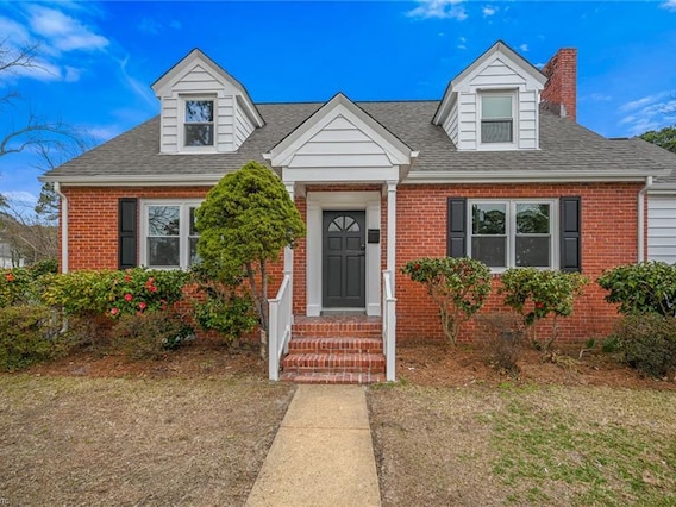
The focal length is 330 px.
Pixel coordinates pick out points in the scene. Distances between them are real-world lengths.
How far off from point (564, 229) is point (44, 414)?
28.2 ft

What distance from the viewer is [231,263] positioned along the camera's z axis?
4.76 m

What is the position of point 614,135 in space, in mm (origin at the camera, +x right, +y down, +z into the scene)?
(9973, -4265, 11647)

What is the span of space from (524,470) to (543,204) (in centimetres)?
545

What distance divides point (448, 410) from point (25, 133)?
13973 millimetres

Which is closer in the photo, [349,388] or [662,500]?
[662,500]

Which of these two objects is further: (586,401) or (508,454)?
(586,401)

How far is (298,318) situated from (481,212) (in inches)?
169

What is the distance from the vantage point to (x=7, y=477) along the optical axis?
288 cm

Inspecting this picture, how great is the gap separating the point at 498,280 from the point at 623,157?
3.56 m

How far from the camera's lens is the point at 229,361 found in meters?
5.59

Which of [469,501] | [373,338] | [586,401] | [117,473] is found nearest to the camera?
[469,501]

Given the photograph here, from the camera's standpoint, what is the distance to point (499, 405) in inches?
157

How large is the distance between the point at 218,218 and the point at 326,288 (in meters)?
2.91

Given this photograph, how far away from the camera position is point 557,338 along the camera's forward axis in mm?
6424

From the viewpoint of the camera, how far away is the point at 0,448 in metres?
3.36

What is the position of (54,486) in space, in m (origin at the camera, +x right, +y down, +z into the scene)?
(-2.25, 1.85, 2.74)

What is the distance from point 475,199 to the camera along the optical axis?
6688mm

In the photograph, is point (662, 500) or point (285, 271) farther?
point (285, 271)

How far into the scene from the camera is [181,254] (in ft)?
23.8

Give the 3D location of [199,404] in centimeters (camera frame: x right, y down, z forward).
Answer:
(-170, 185, 418)

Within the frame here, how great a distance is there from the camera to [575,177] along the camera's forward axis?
249 inches

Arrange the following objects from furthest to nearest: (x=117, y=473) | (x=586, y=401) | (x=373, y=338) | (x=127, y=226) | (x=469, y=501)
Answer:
(x=127, y=226) → (x=373, y=338) → (x=586, y=401) → (x=117, y=473) → (x=469, y=501)
